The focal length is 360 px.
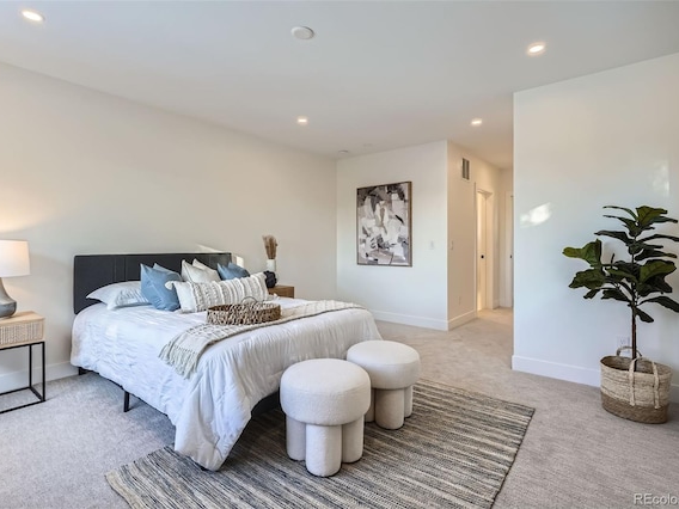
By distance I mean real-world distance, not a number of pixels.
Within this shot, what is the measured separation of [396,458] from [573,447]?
105 cm

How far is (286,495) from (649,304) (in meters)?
2.97

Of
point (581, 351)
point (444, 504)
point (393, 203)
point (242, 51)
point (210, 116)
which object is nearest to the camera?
point (444, 504)

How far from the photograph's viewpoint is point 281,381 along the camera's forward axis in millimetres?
1924

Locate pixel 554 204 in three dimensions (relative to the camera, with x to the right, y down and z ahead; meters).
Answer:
(1.89, -0.44, 3.25)

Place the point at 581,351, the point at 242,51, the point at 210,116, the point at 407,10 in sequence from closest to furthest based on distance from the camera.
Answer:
the point at 407,10
the point at 242,51
the point at 581,351
the point at 210,116

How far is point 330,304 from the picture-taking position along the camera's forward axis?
3.05 m

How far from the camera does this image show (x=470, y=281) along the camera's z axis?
5585 mm

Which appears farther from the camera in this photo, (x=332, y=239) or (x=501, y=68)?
(x=332, y=239)

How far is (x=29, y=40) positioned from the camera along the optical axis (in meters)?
2.46

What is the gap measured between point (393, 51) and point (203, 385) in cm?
256

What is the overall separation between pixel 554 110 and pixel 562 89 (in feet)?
0.59

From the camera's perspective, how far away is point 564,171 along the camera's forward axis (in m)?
3.20

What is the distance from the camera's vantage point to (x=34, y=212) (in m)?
2.91

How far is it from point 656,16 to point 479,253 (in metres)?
4.44

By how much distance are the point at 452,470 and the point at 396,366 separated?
1.94 ft

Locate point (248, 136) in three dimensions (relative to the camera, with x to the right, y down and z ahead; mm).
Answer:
(-1179, -1510, 4590)

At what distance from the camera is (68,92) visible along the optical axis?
309 cm

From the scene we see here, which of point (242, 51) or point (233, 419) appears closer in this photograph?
point (233, 419)

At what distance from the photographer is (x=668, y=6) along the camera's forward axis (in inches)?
87.3

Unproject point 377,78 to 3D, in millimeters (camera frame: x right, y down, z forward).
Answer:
(314, -1495, 3070)

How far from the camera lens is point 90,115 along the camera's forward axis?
322 cm

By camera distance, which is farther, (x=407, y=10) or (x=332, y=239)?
(x=332, y=239)
